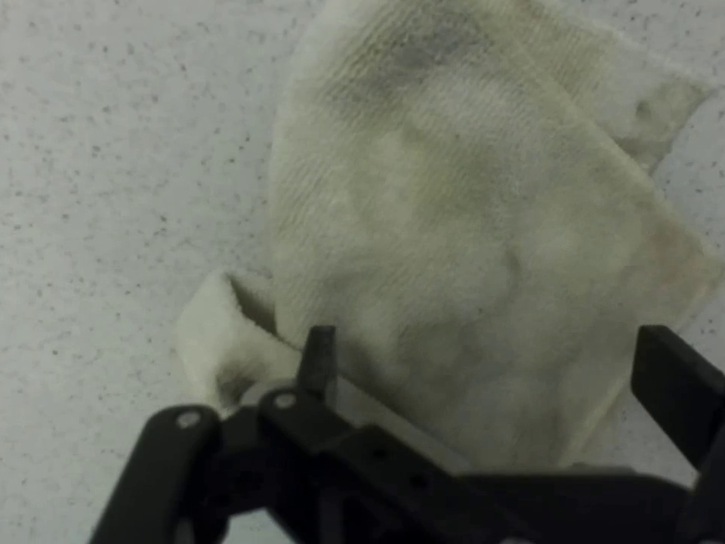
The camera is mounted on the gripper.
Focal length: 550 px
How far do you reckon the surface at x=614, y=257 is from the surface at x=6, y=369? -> A string stretched from the surface at x=614, y=257 to the surface at x=6, y=369 would measure 225 mm.
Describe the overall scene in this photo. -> A crumpled, off-white cloth with some discolored patches lies on a pale, speckled surface. Black gripper parts reach in from the bottom and right edges of the view.
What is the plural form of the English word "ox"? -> The plural of "ox" is "oxen".
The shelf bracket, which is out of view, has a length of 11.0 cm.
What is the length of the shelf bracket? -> The shelf bracket is 11.0 cm long.
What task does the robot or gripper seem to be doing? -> It seems to be handling a cloth, perhaps to pick it up or fold it.
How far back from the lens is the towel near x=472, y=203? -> In camera coordinates, the towel near x=472, y=203 has a depth of 166 mm.
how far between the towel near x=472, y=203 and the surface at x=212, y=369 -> Straight-line distance, the towel near x=472, y=203 to the surface at x=212, y=369: 91 mm.
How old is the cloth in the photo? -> The photo can't show how old the cloth is, so I can't tell.
